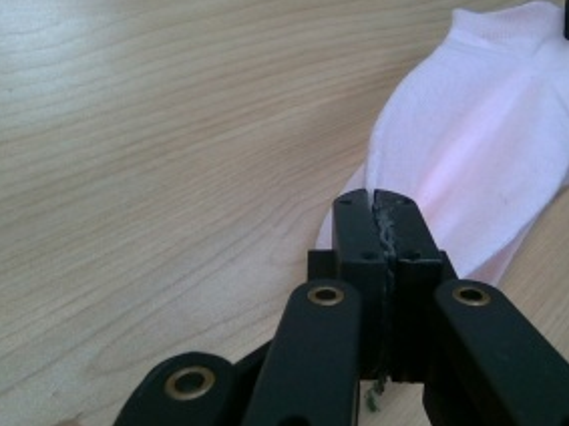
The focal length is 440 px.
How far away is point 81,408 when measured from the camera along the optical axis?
0.358 feet

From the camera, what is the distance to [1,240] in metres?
0.128

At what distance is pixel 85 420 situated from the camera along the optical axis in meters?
0.108

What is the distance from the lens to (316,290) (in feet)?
0.252

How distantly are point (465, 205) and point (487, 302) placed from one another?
9.9cm

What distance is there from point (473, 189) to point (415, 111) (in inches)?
1.50

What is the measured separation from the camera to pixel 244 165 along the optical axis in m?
0.164

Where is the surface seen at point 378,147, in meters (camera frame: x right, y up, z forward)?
(0.035, 0.024, 0.158)

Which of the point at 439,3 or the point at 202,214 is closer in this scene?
the point at 202,214

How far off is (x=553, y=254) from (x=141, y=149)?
0.566 feet

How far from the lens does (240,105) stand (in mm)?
181

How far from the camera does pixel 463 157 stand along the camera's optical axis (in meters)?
0.167

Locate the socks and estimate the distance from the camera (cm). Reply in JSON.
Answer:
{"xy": [485, 131], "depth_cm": 17.3}

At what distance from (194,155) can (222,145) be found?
0.012 metres

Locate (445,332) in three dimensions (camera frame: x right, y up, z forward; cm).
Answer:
(2.5, -1.9, 6.6)

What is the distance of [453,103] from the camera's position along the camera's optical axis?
17.5 centimetres

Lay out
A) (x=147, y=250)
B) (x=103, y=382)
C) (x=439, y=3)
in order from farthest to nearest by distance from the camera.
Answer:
(x=439, y=3) > (x=147, y=250) > (x=103, y=382)

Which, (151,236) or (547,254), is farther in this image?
(547,254)
